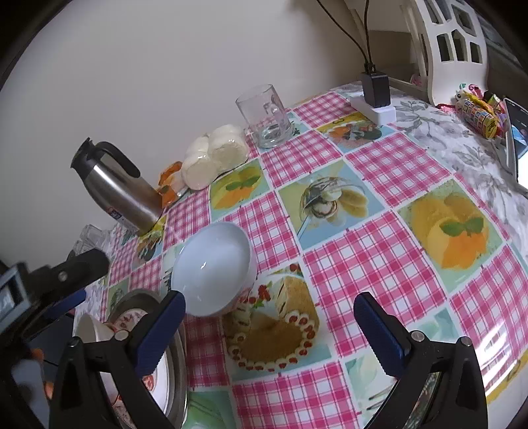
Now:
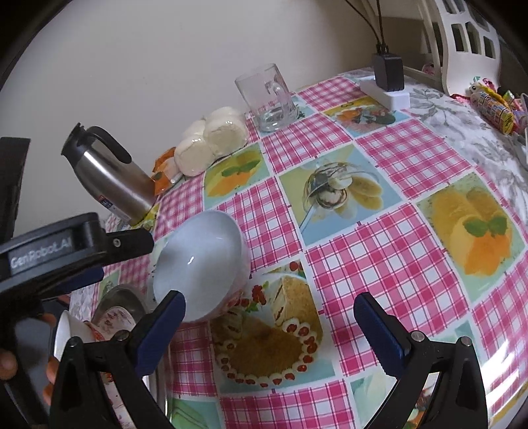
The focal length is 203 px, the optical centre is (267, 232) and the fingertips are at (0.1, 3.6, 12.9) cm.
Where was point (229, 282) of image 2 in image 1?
[239, 284]
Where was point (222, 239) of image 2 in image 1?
[232, 246]
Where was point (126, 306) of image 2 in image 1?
[145, 308]
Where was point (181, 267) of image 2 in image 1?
[194, 272]
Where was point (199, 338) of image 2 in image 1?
[211, 333]
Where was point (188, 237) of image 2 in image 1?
[200, 245]
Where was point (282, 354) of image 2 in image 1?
[286, 342]
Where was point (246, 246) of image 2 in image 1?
[253, 252]
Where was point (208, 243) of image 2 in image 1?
[219, 250]
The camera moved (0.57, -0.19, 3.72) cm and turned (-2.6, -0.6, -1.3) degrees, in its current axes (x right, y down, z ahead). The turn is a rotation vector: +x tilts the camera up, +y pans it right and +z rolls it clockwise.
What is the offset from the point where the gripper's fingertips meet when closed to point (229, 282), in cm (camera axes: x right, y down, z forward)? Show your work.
Match in image 1: (239, 284)
Lens distortion: small
Without the rotation = (239, 284) rotated by (2.6, 0.6, 1.3) degrees = (240, 274)
Shift in x = 240 - 229 = 11 px
Pixels from centre = 240 - 267 = -27 px
Depth = (focal length · move right - pixels from centre · move ahead) / shift = (203 · 0.57 - (-27) · 3.72) / 11 = (115.71 - (-100.44)) / 11 = 216.15 / 11 = 19.7 cm
Right of the camera ≈ -3.8 cm
Down from the camera ≈ 5.0 cm
Offset = (right, down, depth) - fingertips = (-3.8, 5.0, 19.7) - (0.1, 3.6, 12.9) = (-3.9, 1.4, 6.8) cm
Between the fingers? no
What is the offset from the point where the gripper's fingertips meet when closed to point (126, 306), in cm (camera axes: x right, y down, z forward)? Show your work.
Match in image 1: (145, 308)
Lens distortion: too large to triangulate
Depth by eye ≈ 19.0 cm
Right of the camera ≈ -17.2 cm
Down from the camera ≈ 8.9 cm
Offset = (right, down, depth) - fingertips = (-17.2, 8.9, 19.0) - (0.1, 3.6, 12.9) = (-17.3, 5.3, 6.1) cm
Between the fingers? no
